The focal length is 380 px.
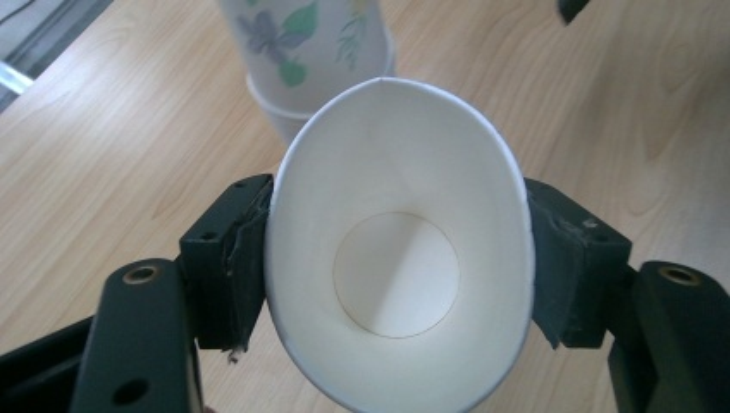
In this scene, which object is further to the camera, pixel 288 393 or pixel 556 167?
pixel 556 167

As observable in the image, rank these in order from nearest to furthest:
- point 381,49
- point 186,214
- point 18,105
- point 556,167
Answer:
point 381,49
point 556,167
point 186,214
point 18,105

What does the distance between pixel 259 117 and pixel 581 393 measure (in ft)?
0.915

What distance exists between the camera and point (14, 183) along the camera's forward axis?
12.05 inches

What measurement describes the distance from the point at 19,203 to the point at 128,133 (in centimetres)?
10.0

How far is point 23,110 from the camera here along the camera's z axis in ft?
1.104

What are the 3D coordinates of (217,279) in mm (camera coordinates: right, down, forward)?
(-28, 14, 72)

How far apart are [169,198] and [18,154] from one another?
0.160 m

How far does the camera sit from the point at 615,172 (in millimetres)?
238

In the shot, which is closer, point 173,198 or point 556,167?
point 556,167

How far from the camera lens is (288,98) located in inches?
6.36

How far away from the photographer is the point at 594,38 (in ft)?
0.915

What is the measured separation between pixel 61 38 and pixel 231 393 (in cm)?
183.3

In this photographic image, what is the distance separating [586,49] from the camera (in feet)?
0.907

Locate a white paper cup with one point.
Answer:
(400, 250)

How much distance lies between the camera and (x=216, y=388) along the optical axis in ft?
0.729

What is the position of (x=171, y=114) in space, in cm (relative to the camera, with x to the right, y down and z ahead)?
(-16.1, -7.7, 31.0)

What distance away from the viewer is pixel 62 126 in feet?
1.058
